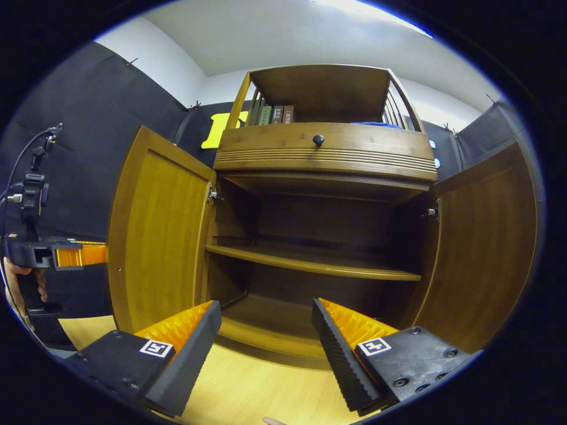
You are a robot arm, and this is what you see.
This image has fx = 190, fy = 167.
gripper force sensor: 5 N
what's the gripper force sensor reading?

5 N

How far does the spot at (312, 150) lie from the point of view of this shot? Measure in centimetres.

40.9 centimeters

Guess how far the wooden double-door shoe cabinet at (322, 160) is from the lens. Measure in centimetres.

39.9 centimeters

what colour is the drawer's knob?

black

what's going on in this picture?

a gripper with orange and black jaws is in front of a wooden cabinet with its doors open and a few books on its top shelf.

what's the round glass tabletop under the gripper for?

there's no glass tabletop there, the surface is light wood

